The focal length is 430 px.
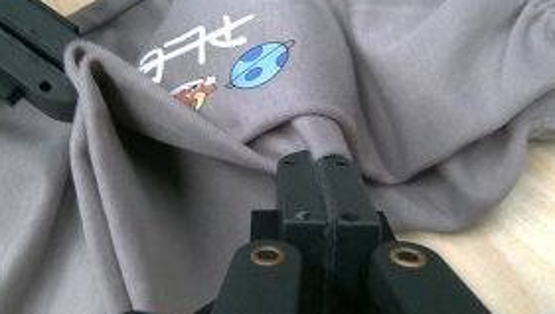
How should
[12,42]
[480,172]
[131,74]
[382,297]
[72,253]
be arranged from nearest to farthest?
[382,297] → [131,74] → [12,42] → [480,172] → [72,253]

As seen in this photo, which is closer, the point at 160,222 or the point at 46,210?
the point at 160,222

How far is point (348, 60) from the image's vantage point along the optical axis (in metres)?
0.121

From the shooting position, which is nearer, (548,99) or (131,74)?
(131,74)

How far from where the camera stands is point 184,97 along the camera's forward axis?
4.39 inches

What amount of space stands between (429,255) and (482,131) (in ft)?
0.239

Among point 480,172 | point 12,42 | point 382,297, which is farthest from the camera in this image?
point 480,172

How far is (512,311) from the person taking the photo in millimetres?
124

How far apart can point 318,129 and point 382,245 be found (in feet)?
0.108

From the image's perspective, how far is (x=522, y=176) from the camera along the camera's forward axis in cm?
14.3

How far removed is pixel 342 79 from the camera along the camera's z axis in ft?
0.356

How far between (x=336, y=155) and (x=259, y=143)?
0.018 meters

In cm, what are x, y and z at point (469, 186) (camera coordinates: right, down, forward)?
(5.9, 0.9, 13.3)

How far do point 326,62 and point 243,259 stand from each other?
0.194ft

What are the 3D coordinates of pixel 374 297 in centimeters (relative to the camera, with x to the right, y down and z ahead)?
(1.5, 2.2, 6.7)

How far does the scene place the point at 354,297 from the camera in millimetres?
75

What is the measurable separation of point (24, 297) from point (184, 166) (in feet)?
0.274

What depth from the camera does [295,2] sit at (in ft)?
0.407

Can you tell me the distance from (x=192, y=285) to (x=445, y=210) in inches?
3.09

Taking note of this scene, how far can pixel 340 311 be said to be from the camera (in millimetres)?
76

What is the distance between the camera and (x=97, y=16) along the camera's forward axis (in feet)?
0.686

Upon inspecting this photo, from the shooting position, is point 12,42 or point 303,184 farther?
point 12,42

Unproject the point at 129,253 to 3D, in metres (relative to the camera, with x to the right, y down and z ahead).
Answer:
(-0.032, 0.021, 0.091)
